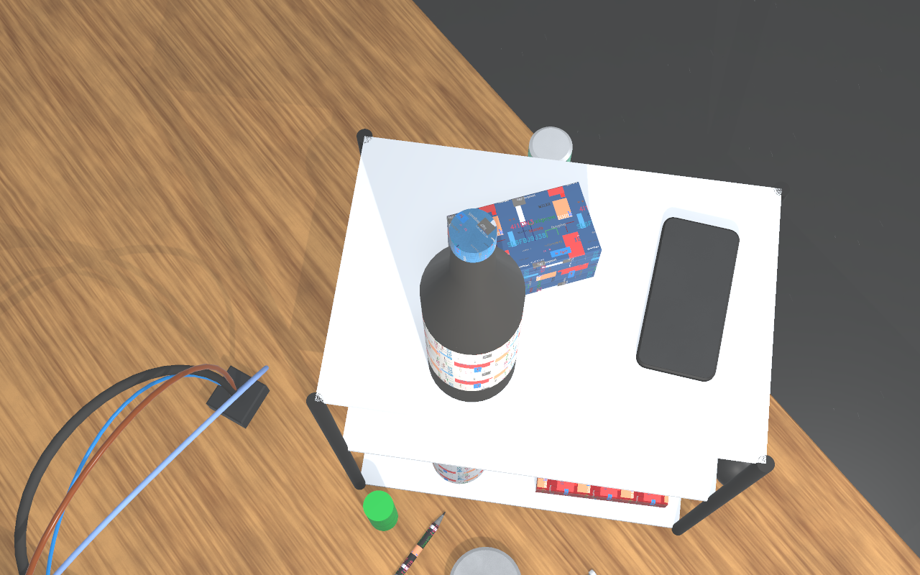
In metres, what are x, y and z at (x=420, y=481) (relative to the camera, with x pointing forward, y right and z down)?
(1.397, -0.047, 0.234)

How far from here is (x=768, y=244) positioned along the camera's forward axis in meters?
1.037

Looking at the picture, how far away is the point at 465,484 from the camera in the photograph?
1.396 m

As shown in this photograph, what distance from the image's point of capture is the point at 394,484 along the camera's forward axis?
1396mm

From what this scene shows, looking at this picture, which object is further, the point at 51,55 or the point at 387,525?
the point at 51,55

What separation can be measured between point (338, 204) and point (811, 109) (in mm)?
1403

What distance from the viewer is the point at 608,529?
4.536 ft

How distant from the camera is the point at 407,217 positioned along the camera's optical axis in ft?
3.436

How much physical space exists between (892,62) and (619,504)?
1.604 metres

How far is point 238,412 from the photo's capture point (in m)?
1.400

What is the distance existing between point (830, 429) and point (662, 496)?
106.4cm

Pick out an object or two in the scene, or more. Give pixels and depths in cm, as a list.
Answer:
- phone (688, 300): 101.1 cm
- bottle (472, 310): 79.1 cm

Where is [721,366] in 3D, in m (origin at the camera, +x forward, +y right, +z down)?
(1.000, 0.226, 0.068)

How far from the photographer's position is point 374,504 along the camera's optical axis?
1.306 m

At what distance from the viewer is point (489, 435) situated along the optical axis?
3.931ft

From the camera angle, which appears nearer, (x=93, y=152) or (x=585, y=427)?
(x=585, y=427)

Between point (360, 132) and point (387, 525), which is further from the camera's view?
point (387, 525)

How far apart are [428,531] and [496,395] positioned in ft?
1.426
